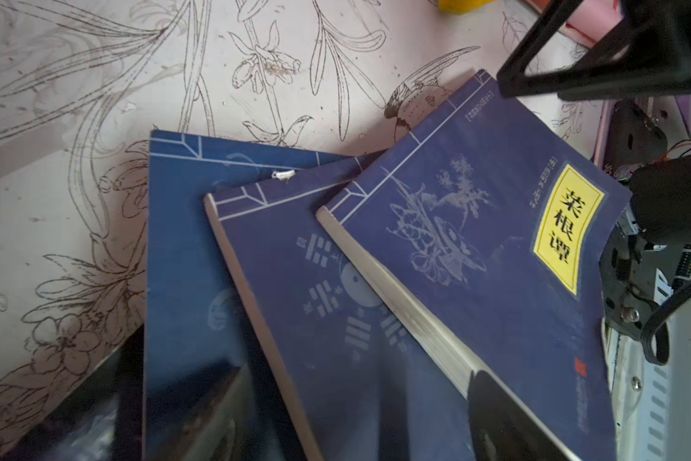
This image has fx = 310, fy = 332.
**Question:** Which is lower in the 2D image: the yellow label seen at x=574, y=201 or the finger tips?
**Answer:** the finger tips

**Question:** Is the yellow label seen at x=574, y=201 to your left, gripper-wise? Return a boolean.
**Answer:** false

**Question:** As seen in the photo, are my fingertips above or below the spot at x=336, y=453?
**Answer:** above

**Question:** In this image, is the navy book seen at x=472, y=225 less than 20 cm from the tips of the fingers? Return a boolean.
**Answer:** true

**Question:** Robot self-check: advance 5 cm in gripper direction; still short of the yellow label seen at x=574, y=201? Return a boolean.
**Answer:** true

